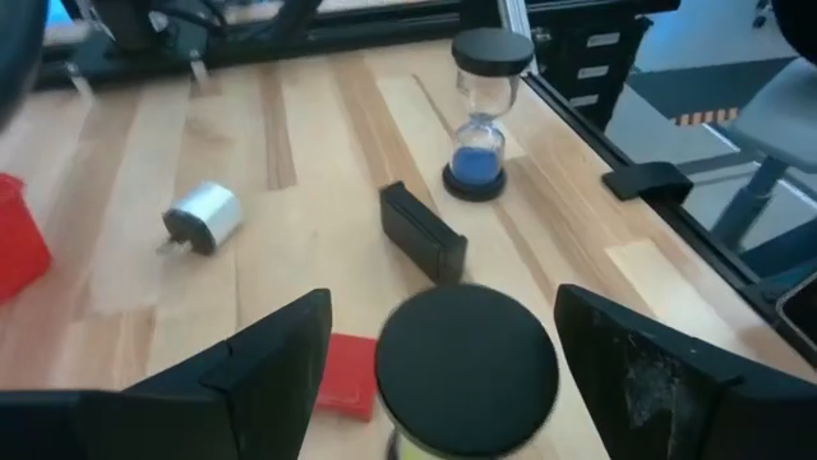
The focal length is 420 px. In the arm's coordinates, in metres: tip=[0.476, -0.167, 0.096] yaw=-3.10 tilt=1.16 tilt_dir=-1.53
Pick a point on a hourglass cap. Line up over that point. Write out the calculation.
Hourglass cap: pixel (466, 352)
Where the gripper would land: (449, 306)
Offset right in the image ≈ 0.003 m
Offset up in the image ≈ -0.014 m
Image right, in the arm's axes = (cos(yaw), sin(yaw)) = (cos(-3.10), sin(-3.10)) = (-0.999, -0.042)
Image up, in the arm's axes = (-sin(yaw), cos(yaw)) = (0.042, -0.999)
Move = offset right × image right + offset up × image up = 0.003 × (-0.999, -0.042) + (-0.014) × (0.042, -0.999) = (-0.004, 0.014) m
Goal = tip + move = (0.476, -0.167) + (-0.004, 0.014) = (0.472, -0.153) m
Length of the move = √((-0.004)² + 0.014²) = 0.015 m
Lined up before the move (within 0.02 m)? 0.015 < 0.02, so yes
